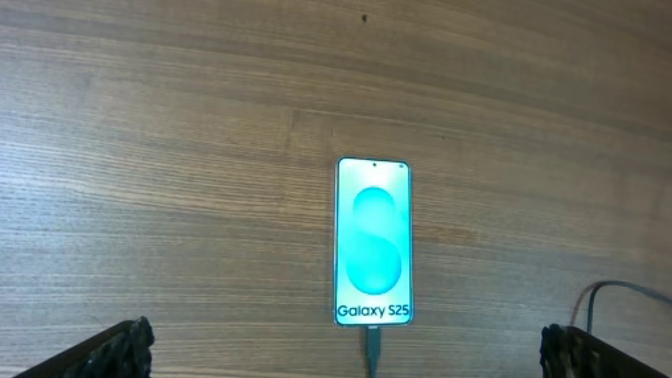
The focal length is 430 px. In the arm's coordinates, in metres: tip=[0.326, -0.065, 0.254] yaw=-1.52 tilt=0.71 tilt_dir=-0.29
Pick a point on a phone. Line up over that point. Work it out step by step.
Phone: at (372, 258)
Where the gripper would land: (261, 299)
Gap right in the image ~ 0.094 m
Gap up in the image ~ 0.035 m
Image right, in the arm's axes = (cos(yaw), sin(yaw)) = (cos(-1.52), sin(-1.52)) = (0.051, -0.999)
Image up, in the arm's axes = (-sin(yaw), cos(yaw)) = (0.999, 0.051)
Move = gap right * image right + gap up * image up = 0.094 * (0.051, -0.999) + 0.035 * (0.999, 0.051) = (0.040, -0.092) m
New position = tip + move = (0.326, -0.065) + (0.040, -0.092) = (0.366, -0.157) m
Length of the move = sqrt(0.040**2 + (-0.092)**2) = 0.100 m
Lined up before moving (within 0.02 m)? 0.100 >= 0.02, so no
